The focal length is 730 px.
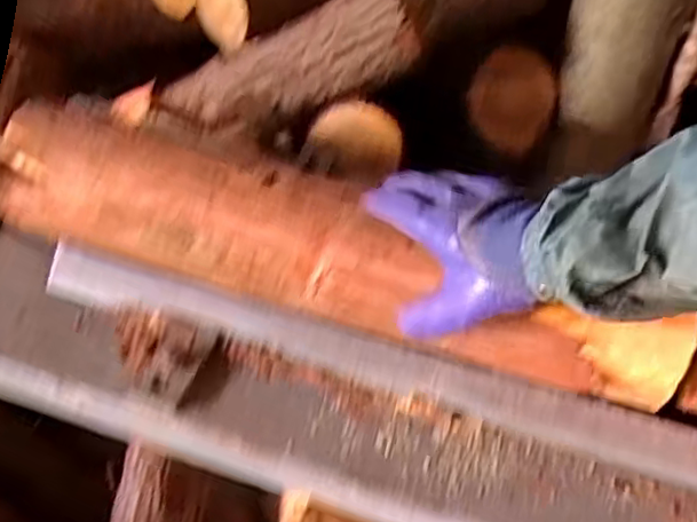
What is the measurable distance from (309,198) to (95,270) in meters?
0.213

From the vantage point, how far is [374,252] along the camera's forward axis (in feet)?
1.772

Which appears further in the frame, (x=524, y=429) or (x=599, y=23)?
(x=599, y=23)

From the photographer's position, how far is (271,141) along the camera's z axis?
1.022 metres

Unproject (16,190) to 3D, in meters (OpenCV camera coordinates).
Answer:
(-0.276, -0.059, 0.605)

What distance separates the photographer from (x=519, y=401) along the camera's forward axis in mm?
556

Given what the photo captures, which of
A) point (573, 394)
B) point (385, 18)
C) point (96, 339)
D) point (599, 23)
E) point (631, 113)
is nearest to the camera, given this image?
point (573, 394)

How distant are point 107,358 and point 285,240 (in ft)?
0.585

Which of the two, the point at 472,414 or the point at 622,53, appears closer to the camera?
the point at 472,414

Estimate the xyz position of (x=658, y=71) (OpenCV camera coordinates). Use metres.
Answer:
(0.491, -0.300, 1.148)

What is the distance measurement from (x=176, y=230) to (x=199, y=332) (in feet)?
0.285

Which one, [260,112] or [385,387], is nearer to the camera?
[385,387]

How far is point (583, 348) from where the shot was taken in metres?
0.512

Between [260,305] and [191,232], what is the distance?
8.4 centimetres

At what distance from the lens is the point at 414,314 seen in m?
0.491

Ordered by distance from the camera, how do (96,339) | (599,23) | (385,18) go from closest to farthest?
(96,339)
(385,18)
(599,23)

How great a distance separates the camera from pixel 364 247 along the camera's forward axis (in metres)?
0.542

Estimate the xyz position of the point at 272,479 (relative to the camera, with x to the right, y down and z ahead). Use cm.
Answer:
(-5.7, 16.6, 55.2)

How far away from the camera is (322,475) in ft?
1.755

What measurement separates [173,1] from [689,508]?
3.478 feet

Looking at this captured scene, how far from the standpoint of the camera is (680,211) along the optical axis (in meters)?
0.390

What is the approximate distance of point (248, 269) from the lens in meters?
0.574

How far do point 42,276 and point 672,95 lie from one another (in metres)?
0.955
